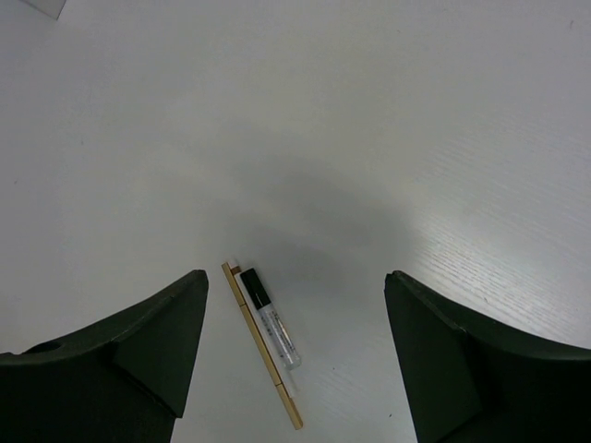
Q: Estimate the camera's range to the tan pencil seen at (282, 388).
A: 307 mm
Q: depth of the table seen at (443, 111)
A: 285 mm
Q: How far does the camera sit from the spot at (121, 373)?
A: 78 mm
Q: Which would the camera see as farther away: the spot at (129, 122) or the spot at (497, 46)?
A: The spot at (129, 122)
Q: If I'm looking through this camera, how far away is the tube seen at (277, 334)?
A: 310 mm
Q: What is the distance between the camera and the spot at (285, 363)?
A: 308 mm
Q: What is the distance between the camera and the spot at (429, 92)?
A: 288 mm
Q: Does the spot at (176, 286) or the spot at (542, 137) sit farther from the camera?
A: The spot at (542, 137)
